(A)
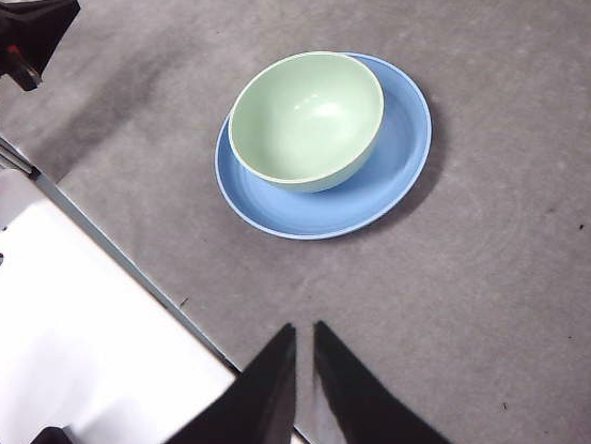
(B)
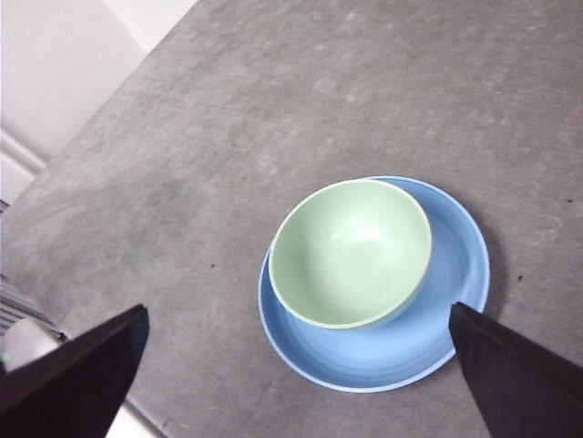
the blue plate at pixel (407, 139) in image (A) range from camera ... 43 cm.
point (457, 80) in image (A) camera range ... 45 cm.
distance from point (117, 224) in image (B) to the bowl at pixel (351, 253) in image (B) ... 35 cm.
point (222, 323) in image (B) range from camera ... 41 cm.
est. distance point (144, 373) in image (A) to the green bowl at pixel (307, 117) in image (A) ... 27 cm.
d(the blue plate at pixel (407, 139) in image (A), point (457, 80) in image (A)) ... 8 cm.
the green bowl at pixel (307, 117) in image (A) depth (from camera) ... 46 cm.
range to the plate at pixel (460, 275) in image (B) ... 34 cm.
